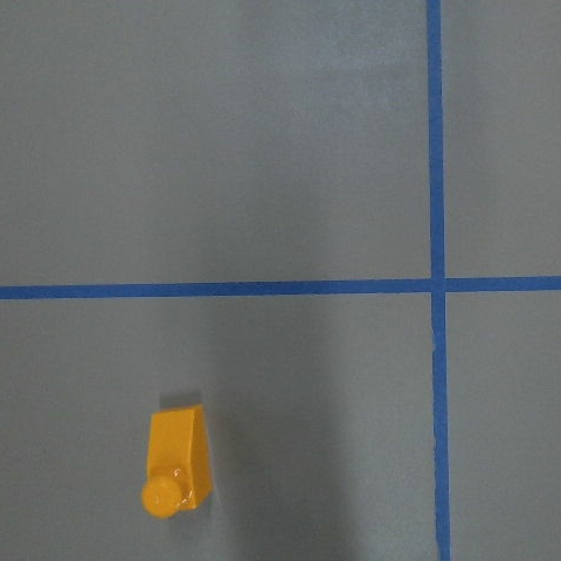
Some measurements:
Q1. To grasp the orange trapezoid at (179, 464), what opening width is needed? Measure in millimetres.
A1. I'd say 43 millimetres.

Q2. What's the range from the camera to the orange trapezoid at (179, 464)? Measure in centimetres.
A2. Approximately 36.0 centimetres.

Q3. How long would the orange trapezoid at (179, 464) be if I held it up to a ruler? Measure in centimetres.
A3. 6.9 centimetres, roughly.

